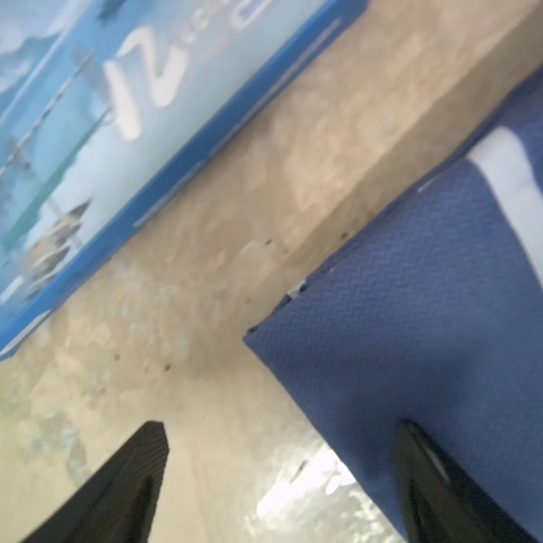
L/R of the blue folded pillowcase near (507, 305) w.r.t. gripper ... right
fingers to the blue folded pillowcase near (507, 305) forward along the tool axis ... 0.009 m
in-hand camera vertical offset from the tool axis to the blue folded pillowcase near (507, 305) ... up 0.042 m
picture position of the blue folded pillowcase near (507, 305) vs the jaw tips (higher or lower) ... higher
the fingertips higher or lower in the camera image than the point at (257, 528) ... higher
